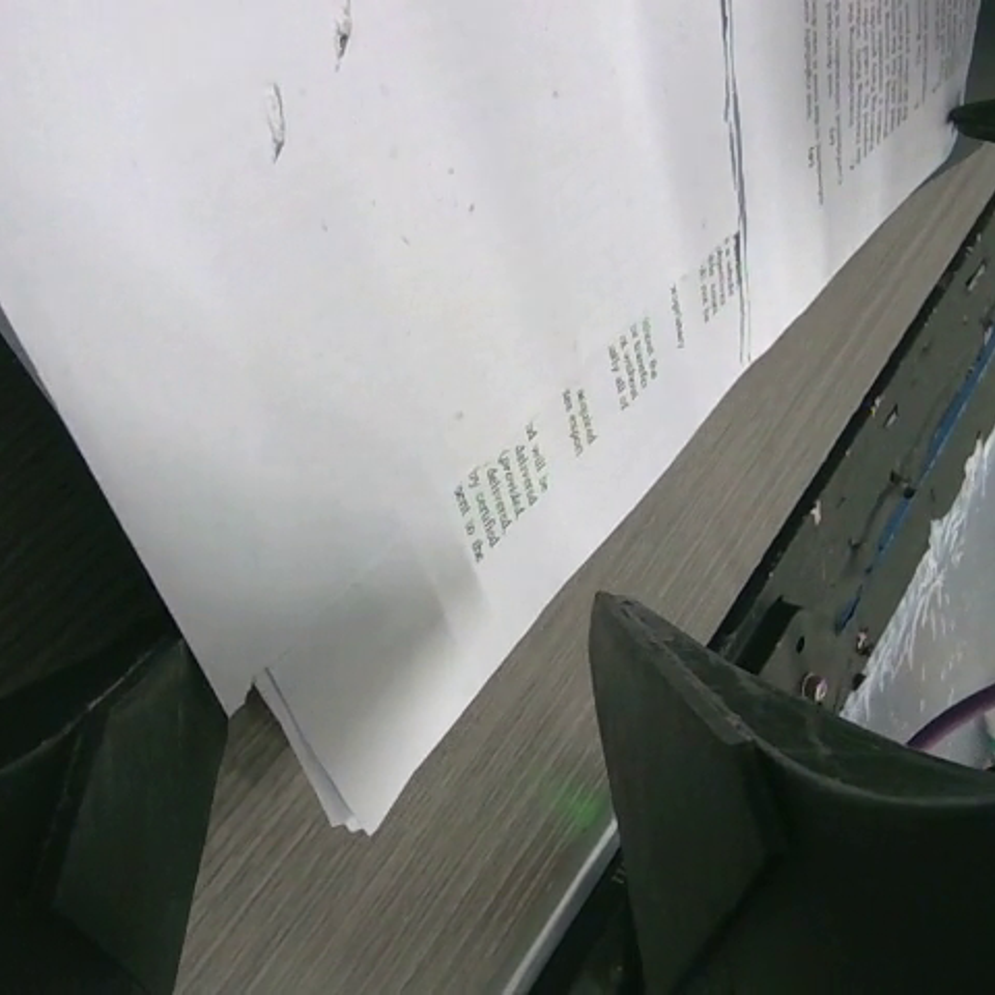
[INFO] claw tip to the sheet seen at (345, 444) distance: 2.9 centimeters
